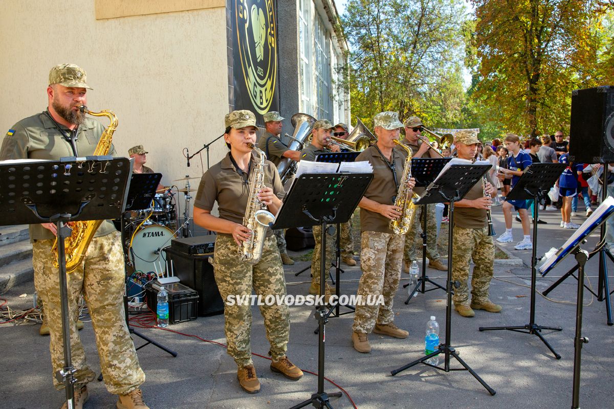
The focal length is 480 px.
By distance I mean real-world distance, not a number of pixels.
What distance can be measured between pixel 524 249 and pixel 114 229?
8.29 metres

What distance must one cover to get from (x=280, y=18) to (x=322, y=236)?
1150 cm

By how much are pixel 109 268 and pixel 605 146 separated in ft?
19.7

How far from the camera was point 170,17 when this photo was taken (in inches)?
366

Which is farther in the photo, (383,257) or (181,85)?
(181,85)

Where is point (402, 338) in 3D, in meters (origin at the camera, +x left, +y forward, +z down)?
(-1.05, 5.29, 1.47)

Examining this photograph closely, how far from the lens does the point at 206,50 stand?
30.2 ft

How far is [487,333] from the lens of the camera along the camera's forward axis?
5410mm

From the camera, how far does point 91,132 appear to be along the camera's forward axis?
146 inches

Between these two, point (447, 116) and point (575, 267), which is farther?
point (447, 116)

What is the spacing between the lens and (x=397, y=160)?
203 inches

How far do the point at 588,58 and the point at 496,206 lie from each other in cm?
632

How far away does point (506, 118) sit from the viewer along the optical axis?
2106cm

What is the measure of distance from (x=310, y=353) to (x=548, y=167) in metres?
3.22

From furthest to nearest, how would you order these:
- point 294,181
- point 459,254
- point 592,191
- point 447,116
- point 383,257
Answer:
1. point 447,116
2. point 592,191
3. point 459,254
4. point 383,257
5. point 294,181

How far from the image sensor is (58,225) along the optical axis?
2773 mm

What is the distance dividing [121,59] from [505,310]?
827cm

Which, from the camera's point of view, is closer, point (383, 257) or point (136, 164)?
point (383, 257)

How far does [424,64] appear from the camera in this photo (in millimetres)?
21172

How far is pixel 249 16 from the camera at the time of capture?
10.7 m

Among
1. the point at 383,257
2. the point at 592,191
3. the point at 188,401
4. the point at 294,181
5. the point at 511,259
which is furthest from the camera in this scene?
the point at 592,191

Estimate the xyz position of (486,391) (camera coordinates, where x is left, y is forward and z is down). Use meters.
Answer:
(-1.53, 4.12, 1.60)

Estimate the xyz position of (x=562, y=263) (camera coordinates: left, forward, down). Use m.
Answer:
(-4.43, 8.39, 1.03)
